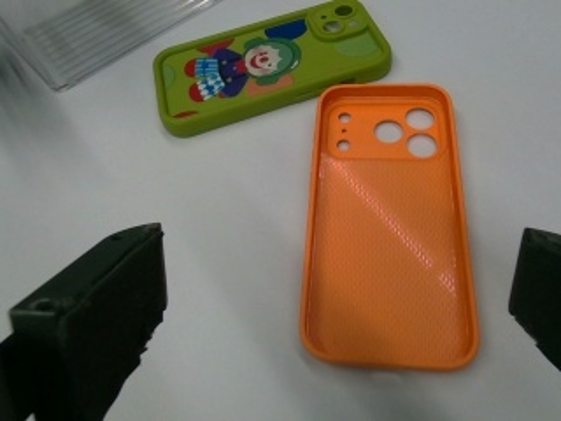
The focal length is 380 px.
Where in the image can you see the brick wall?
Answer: brick wall not found
